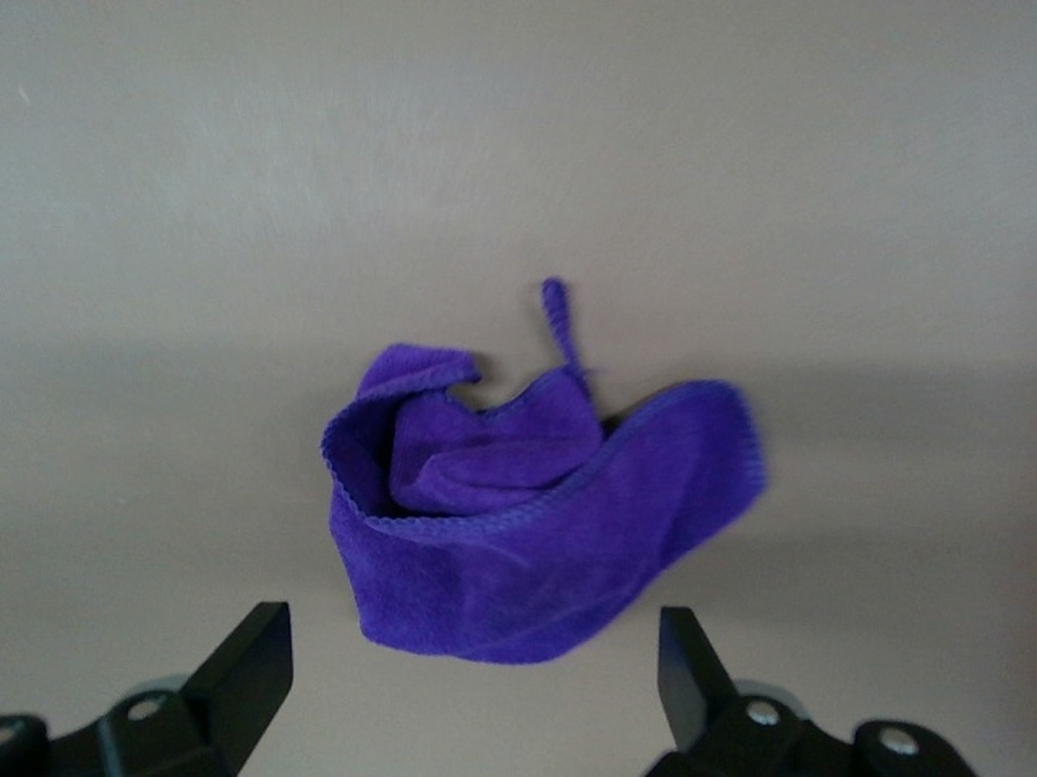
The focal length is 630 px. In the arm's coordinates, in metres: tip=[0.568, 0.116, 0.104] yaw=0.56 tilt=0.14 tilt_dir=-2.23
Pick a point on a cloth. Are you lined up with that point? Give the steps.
Cloth: at (498, 530)
Where the gripper would land: (506, 548)
Error right in the image ≈ -0.002 m
Error up in the image ≈ 0.008 m
Image right, in the arm's axes = (cos(yaw), sin(yaw)) = (cos(0.56), sin(0.56)) = (0.847, 0.531)
Image up, in the arm's axes = (-sin(yaw), cos(yaw)) = (-0.531, 0.847)
Move = error right × image right + error up × image up = -0.002 × (0.847, 0.531) + 0.008 × (-0.531, 0.847) = (-0.006, 0.006) m
New position = tip + move = (0.568, 0.116) + (-0.006, 0.006) = (0.562, 0.122) m
Distance to move = √((-0.006)² + 0.006²) = 0.008 m
Lined up (within 0.02 m)? 0.008 < 0.02, so yes
